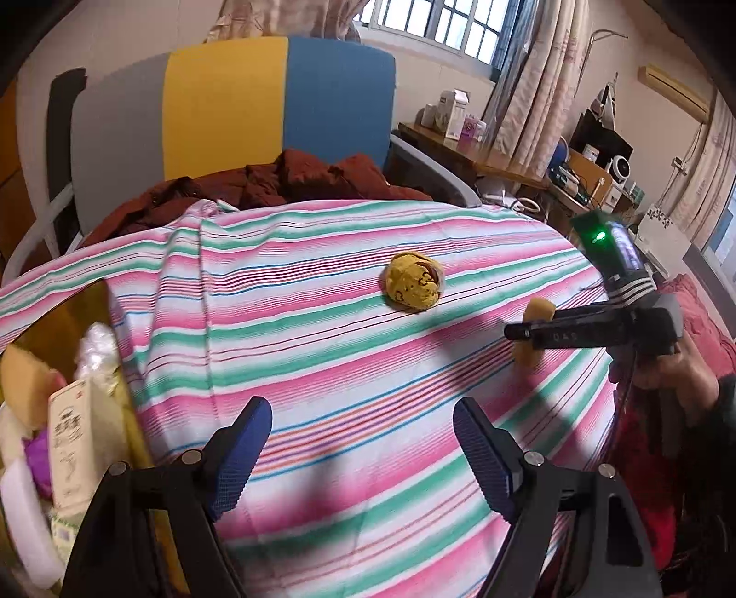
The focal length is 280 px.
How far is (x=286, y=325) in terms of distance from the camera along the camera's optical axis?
0.843 ft

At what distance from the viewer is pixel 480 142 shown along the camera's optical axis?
1.174m

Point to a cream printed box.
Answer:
(74, 442)

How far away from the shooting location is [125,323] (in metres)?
0.215

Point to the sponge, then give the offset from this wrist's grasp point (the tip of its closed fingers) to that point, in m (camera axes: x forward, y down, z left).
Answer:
(540, 310), offset (0.130, -0.047, -0.192)

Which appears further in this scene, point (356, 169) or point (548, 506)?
point (356, 169)

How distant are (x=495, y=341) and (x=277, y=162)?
718 millimetres

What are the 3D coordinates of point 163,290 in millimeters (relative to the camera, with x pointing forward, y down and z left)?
(239, -33, 204)

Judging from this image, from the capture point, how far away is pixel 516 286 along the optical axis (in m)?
0.377

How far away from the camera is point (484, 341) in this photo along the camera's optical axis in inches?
11.52

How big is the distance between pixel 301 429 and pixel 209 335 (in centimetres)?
11.6

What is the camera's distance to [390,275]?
307mm

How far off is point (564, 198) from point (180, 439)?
188.4 cm

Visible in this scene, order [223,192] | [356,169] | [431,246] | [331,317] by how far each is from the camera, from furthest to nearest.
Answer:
[223,192] > [356,169] > [431,246] > [331,317]

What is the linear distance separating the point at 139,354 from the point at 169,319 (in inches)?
1.82

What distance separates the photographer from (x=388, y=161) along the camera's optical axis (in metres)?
0.897

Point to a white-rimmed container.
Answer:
(23, 520)

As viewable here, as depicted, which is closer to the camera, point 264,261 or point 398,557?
point 398,557

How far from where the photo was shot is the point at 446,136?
98.9 centimetres

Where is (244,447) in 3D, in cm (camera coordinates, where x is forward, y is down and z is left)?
(8.4, 4.3, 4.0)
